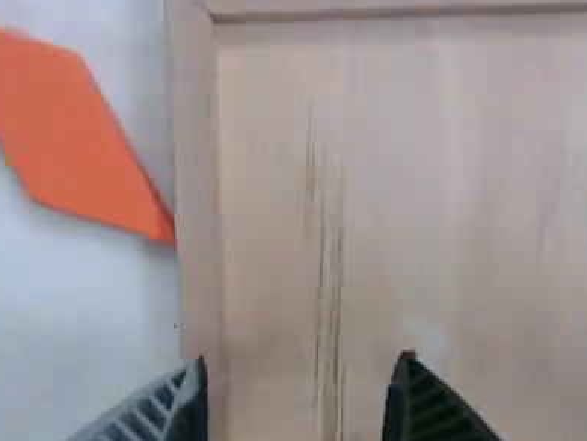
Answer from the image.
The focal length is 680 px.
How much distance separates the camera from the point at column 376, row 405?
[1] 2.2 cm [2] 8.5 cm [3] 16.6 cm [4] 4.3 cm
3
What's the depth to the wooden tray @ column 193, row 172?
[1] 7.4 cm [2] 15.6 cm [3] 3.6 cm [4] 32.6 cm
2
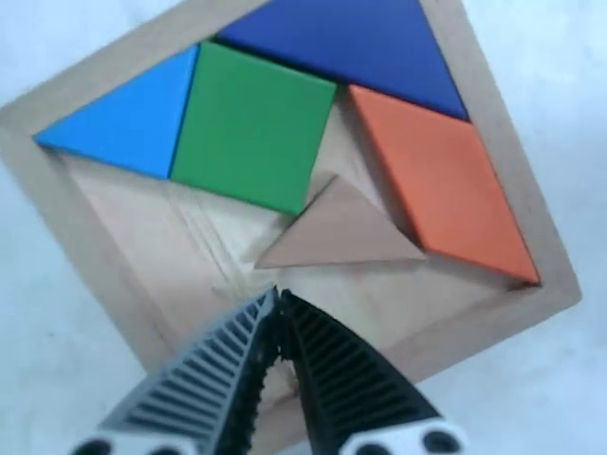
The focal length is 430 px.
How much distance separates the camera from the orange parallelogram @ column 441, row 181?
[1] 11.6 cm [2] 5.7 cm [3] 23.3 cm
1
What's the depth to the point at column 108, row 141?
[1] 19.0 cm [2] 32.4 cm [3] 6.5 cm [4] 11.1 cm
4
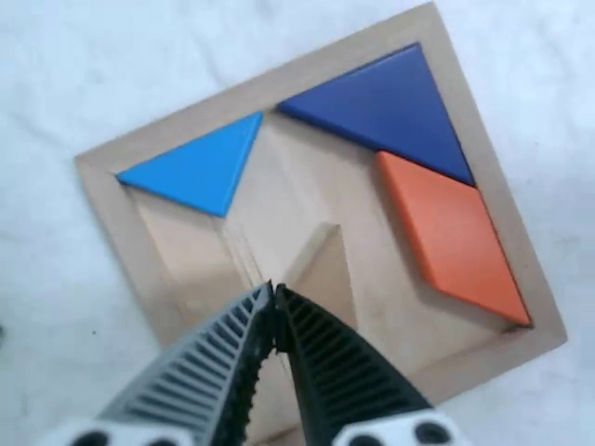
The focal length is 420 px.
How much distance separates the camera from the orange parallelogram @ column 456, row 237?
[1] 7.0 cm [2] 13.6 cm
2
What's the depth to the point at column 198, row 113?
[1] 25.2 cm [2] 3.5 cm [3] 13.1 cm [4] 6.8 cm
3
